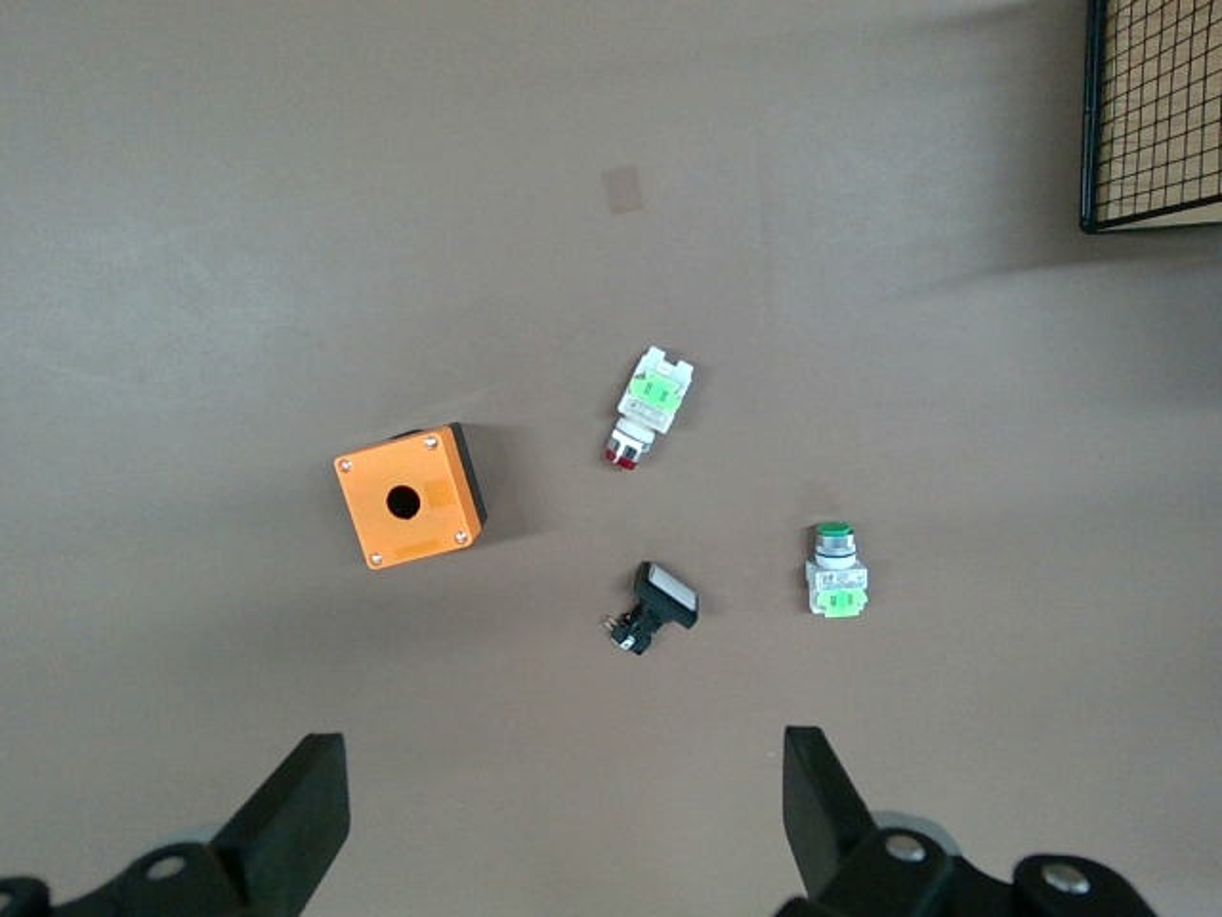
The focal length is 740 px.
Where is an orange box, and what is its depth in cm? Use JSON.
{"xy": [409, 488], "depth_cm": 47.5}
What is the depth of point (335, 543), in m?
0.542
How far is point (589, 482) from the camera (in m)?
0.535
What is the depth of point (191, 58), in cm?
48.3
